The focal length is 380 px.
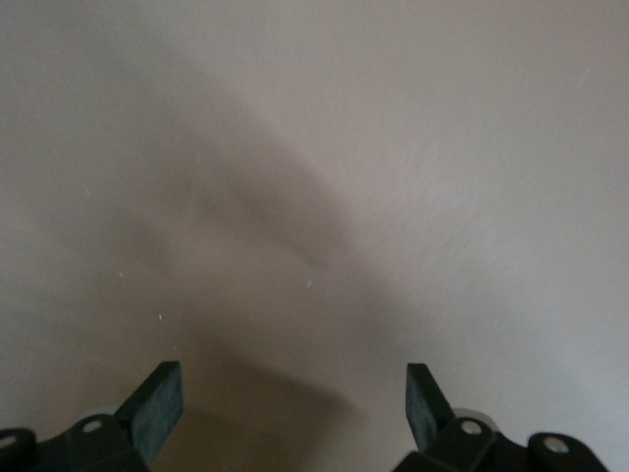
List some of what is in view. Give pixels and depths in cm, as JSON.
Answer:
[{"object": "drawer", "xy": [291, 403], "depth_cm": 26.4}]

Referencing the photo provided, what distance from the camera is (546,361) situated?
0.860 ft

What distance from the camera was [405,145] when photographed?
0.20m

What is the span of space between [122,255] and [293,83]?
136 mm

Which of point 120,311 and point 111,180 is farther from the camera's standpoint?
point 120,311

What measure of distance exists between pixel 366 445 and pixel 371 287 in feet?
0.44

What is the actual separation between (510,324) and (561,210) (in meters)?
0.08

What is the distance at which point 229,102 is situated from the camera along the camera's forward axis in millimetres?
192

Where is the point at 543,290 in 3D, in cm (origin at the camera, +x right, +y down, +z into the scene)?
(14.4, 3.2, 24.1)

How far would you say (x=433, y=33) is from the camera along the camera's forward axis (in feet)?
0.61

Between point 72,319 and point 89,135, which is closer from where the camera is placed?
point 89,135

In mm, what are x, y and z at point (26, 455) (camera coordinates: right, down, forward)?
(-75, 55, 97)

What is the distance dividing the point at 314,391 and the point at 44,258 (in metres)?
0.19

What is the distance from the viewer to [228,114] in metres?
0.19

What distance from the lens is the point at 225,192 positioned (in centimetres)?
20.8

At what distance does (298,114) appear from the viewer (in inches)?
7.72

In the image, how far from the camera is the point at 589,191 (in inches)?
8.65

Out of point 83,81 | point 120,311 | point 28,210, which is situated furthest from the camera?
point 120,311
